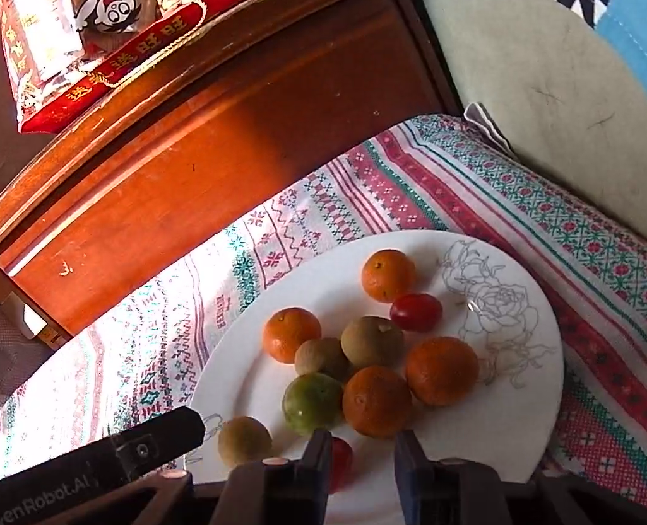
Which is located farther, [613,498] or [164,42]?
[164,42]

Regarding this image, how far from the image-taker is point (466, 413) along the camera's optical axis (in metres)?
0.187

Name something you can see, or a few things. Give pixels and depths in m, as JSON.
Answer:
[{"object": "brown-green fruit", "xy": [244, 440], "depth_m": 0.198}, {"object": "red tomato", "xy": [415, 310], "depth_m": 0.228}, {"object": "white plate", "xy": [541, 411], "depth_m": 0.164}, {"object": "green citrus", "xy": [311, 402], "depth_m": 0.203}]

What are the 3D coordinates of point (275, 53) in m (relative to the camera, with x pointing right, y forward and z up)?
(-0.039, 0.341, 0.164)

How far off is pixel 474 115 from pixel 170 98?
243 millimetres

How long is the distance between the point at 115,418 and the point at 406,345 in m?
0.230

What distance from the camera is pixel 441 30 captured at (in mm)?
347

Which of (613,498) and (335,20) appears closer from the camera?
(613,498)

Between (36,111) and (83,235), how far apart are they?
0.840 feet

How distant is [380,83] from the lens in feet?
1.223

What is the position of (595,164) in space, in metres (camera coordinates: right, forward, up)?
(0.149, 0.227, 0.060)

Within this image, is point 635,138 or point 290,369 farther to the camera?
point 290,369

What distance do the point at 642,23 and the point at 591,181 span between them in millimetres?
128

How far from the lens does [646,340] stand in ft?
0.535

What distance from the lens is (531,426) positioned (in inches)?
6.40

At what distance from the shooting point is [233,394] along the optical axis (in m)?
0.263

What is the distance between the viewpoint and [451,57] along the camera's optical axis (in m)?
0.362

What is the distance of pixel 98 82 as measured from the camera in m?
0.511
